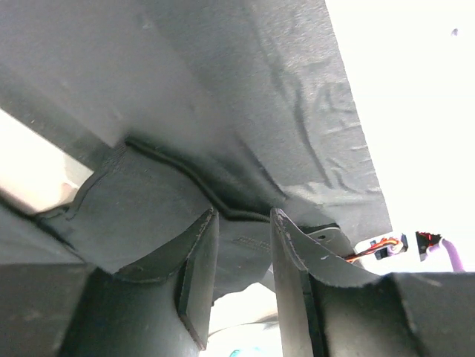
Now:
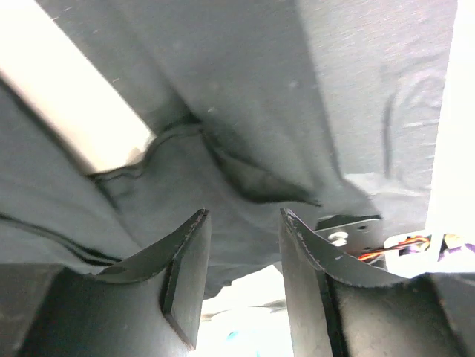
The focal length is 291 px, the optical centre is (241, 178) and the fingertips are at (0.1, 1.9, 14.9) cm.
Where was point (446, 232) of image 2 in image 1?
[417, 230]
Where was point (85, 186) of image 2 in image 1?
[29, 227]
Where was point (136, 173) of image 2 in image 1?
[74, 209]
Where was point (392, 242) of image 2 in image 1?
[363, 247]
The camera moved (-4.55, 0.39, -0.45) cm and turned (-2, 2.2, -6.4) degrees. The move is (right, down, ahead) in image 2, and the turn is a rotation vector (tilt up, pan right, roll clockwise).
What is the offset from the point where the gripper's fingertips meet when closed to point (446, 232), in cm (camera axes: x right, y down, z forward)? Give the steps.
Same point in image 1: (417, 230)
Lens distortion: small
Without the rotation = (417, 230) rotated by (2, -2.2, 6.4) degrees = (395, 237)
Parallax in x = 395 - 446 = -51 px
Pixels from centre = 395 - 241 = 154 px
Depth = (focal length * move right - pixels from centre * move ahead) / parallax = (291 * (-4.55) - 154 * (-0.45)) / (-51) = (-1324.05 - (-69.3)) / (-51) = -1254.75 / (-51) = 24.6 cm
Right of the camera: about 17.6 cm
Down from the camera: about 4.6 cm
From the fingertips = (right, down, depth) - fingertips = (17.6, 4.6, 24.6) - (0.1, 1.9, 14.9) = (17.5, 2.7, 9.7) cm
Between the fingers? no
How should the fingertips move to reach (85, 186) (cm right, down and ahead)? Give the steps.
Same point in image 1: (29, 227)
Lens distortion: small
Without the rotation = (29, 227) rotated by (2, -2.2, 6.4) degrees = (9, 193)
Parallax in x = 9 - 85 = -76 px
Pixels from centre = 9 - 241 = -232 px
Depth = (focal length * move right - pixels from centre * move ahead) / parallax = (291 * (-4.55) - (-232) * (-0.45)) / (-76) = (-1324.05 - 104.4) / (-76) = -1428.45 / (-76) = 18.8 cm
Right of the camera = (x - centre x) * depth / focal length = (85 - 241) * 18.8 / 291 = -10.1 cm
Down from the camera = (y - centre y) * depth / focal length = (186 - 178) * 18.8 / 291 = 0.5 cm
From the fingertips = (right, down, depth) - fingertips = (-10.1, 0.5, 18.8) - (0.1, 1.9, 14.9) = (-10.2, -1.4, 3.9) cm
Between the fingers? no
